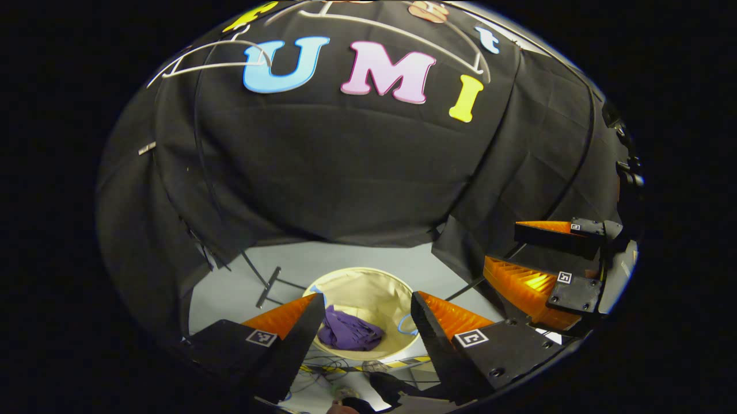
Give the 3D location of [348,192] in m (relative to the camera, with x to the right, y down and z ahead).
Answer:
(-0.091, -0.087, 0.847)

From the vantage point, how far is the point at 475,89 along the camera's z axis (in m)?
0.52

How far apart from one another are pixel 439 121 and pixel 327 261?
1029 millimetres

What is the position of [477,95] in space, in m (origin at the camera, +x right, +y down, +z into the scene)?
(0.468, -0.553, 0.539)

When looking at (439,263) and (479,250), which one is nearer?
(479,250)

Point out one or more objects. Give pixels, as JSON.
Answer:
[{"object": "crumpled purple garment", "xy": [349, 331]}, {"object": "round cream laundry hamper", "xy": [374, 287]}]

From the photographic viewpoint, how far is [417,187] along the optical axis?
2.921 ft

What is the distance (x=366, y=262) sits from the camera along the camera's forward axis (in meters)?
1.09

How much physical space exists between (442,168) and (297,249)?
3.236 ft

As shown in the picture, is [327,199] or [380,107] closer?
[380,107]

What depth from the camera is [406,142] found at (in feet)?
2.32

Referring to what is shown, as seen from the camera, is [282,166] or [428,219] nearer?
[282,166]

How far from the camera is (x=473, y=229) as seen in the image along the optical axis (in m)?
1.04

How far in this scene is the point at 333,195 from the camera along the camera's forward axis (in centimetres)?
84.3

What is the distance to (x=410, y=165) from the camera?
2.604ft

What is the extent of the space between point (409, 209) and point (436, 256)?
46.7cm

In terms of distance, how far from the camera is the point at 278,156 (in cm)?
64.7

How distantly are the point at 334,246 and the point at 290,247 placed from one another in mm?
285
